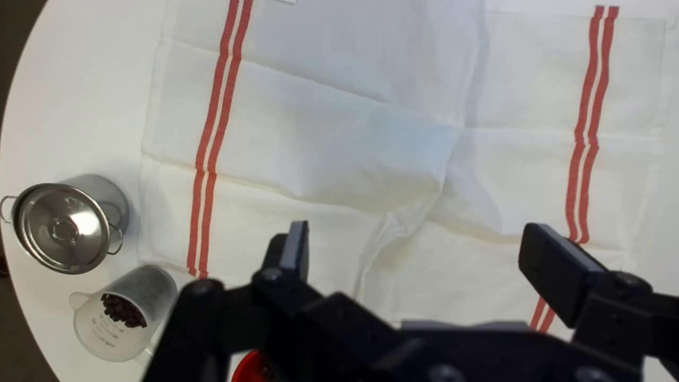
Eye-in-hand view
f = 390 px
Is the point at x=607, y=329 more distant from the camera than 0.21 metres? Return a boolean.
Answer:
false
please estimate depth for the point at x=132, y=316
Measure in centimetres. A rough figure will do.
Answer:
43 centimetres
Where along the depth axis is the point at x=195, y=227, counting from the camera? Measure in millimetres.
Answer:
484 millimetres
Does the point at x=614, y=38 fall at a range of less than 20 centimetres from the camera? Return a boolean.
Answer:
false
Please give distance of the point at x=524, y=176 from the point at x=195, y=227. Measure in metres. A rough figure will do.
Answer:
0.40 metres
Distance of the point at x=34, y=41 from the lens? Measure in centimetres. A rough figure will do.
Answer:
45 centimetres
